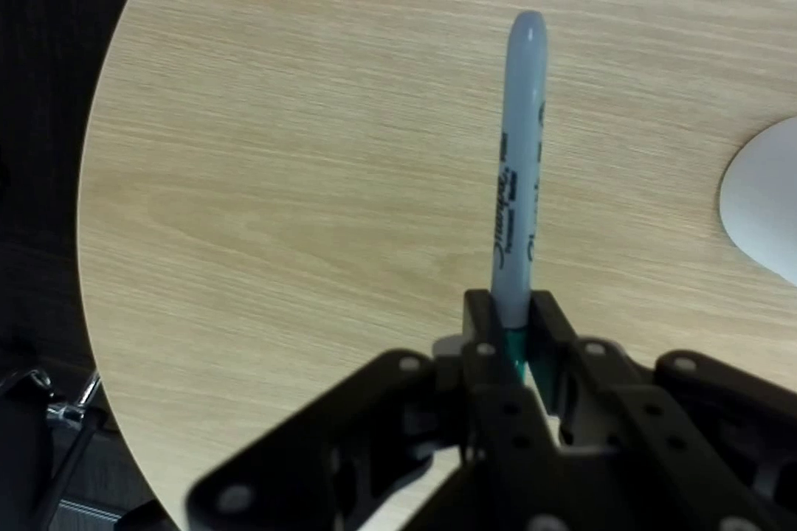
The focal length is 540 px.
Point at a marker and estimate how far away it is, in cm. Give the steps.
Position in the image: (511, 290)
Edge pixels: (496, 192), (537, 195)
Size in the image = sqrt((537 - 496)^2 + (195 - 192)^2) = 41 px
Physical size: about 1.1 cm
Depth = focal length * physical size / size in the image = 540 * 1.1 / 41 = 14.5 cm
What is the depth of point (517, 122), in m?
0.145
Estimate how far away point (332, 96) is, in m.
0.367
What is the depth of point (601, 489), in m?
0.088
